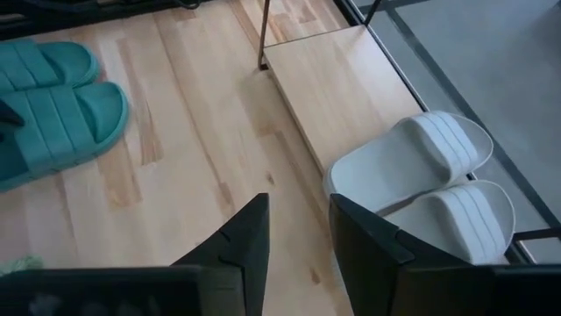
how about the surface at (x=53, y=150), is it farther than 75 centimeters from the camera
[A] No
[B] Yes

[A]

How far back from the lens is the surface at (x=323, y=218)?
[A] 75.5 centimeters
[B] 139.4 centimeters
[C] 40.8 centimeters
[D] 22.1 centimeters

[C]

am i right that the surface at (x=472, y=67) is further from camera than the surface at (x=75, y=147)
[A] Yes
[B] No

[A]

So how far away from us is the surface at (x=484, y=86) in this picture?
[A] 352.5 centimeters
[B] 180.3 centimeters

[B]

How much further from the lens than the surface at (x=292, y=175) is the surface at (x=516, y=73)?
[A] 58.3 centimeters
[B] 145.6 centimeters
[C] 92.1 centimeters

[B]

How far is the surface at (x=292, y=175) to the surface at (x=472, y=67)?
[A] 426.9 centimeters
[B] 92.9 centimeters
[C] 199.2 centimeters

[C]

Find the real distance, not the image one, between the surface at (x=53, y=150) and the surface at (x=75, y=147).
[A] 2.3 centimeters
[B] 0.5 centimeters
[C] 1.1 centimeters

[A]

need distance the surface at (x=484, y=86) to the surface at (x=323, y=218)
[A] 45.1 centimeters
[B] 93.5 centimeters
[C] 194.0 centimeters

[C]

